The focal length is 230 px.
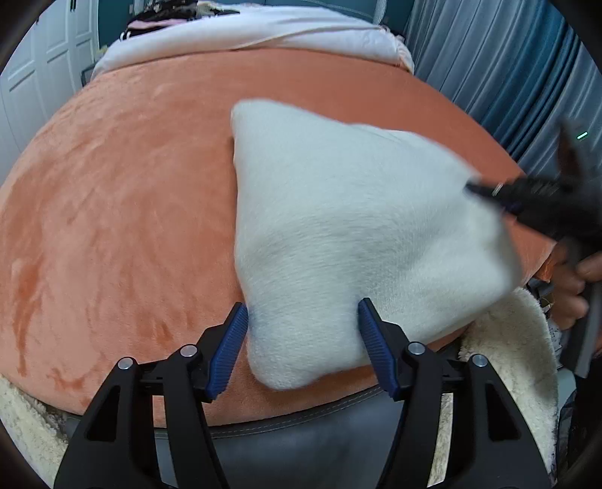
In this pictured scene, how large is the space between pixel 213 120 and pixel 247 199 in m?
0.238

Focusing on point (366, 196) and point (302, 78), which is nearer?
point (366, 196)

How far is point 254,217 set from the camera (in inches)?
5.28

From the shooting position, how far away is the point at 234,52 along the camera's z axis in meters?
0.621

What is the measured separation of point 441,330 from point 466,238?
74 millimetres

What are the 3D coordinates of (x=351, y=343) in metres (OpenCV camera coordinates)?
(0.026, 0.050, 0.108)

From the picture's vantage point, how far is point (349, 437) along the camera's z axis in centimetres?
13.9

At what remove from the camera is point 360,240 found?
0.394ft

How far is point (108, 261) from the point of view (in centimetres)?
15.7

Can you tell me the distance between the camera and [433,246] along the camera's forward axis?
0.139 m

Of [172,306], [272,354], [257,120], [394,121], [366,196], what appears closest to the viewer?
[272,354]

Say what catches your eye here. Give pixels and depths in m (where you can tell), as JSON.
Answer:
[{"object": "white quilt", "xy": [262, 33]}, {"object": "cream fleece throw", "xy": [515, 361]}, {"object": "orange blanket", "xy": [124, 210], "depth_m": 0.188}, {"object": "folded cream knit garment", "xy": [350, 226], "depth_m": 0.119}]

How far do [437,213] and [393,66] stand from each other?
1.483 metres

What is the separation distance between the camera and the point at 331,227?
0.388 feet

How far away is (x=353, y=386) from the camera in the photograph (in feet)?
0.514

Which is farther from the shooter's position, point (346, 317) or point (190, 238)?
point (190, 238)

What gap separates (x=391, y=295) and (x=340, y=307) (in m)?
0.036

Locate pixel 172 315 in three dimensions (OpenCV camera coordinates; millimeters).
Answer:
(-94, 52, 148)
